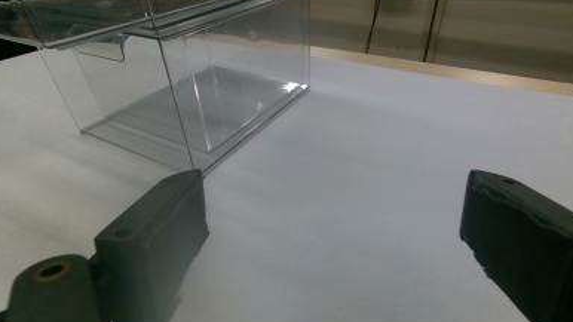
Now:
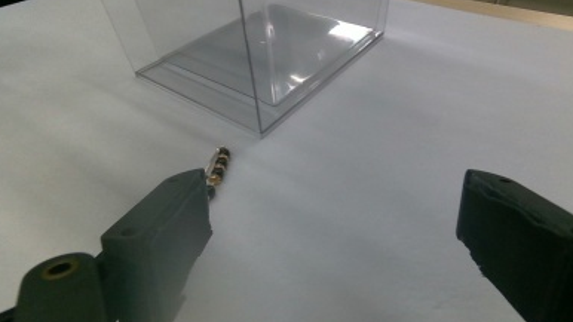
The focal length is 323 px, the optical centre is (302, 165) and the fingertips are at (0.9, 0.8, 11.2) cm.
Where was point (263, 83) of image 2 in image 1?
[198, 134]
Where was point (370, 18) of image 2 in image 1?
[296, 74]
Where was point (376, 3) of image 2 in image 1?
[300, 61]
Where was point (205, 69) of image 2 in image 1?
[148, 124]
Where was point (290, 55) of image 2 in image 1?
[223, 108]
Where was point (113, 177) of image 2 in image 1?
[54, 225]
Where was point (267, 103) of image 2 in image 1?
[202, 150]
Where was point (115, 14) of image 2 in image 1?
[60, 80]
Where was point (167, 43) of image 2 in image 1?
[111, 104]
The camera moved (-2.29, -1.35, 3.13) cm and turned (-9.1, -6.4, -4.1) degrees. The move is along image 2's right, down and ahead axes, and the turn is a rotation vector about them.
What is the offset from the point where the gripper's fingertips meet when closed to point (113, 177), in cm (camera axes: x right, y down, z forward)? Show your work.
Match in image 1: (54, 225)
Lens distortion: small
Without the rotation = (54, 225) rotated by (9.1, 6.4, 4.1) degrees = (108, 156)
Parallax in y = 156 − 177 = -21 px
Pixels from centre = 156 − 165 = -9 px
Depth = (focal length × move down − pixels from centre × move ahead) ÷ parallax = (323 × (-1.35) − (-9) × 3.13) ÷ (-21) = (-436.05 − (-28.17)) ÷ (-21) = -407.88 ÷ (-21) = 19.4 cm
Right of the camera = (x − centre x) × depth ÷ focal length = (113 − 302) × 19.4 ÷ 323 = -11.4 cm
Down from the camera = (y − centre y) × depth ÷ focal length = (177 − 165) × 19.4 ÷ 323 = 0.7 cm
From the fingertips = (right, down, depth) − fingertips = (-11.4, 0.7, 19.4) − (0.9, 0.8, 11.2) = (-12.3, -0.1, 8.2) cm
Between the fingers? no
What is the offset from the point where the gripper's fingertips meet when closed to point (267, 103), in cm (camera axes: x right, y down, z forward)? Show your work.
Match in image 1: (202, 150)
Lens distortion: small
Without the rotation = (202, 150) rotated by (9.1, 6.4, 4.1) degrees = (242, 93)
Parallax in x = 242 − 267 = -25 px
Pixels from centre = 242 − 302 = -60 px
Depth = (focal length × move right − pixels from centre × move ahead) ÷ parallax = (323 × (-2.29) − (-60) × 3.13) ÷ (-25) = (-739.67 − (-187.8)) ÷ (-25) = -551.87 ÷ (-25) = 22.1 cm
Right of the camera = (x − centre x) × depth ÷ focal length = (267 − 302) × 22.1 ÷ 323 = -2.4 cm
Down from the camera = (y − centre y) × depth ÷ focal length = (103 − 165) × 22.1 ÷ 323 = -4.2 cm
From the fingertips = (right, down, depth) − fingertips = (-2.4, -4.2, 22.1) − (0.9, 0.8, 11.2) = (-3.3, -5.0, 10.9) cm
Between the fingers? no
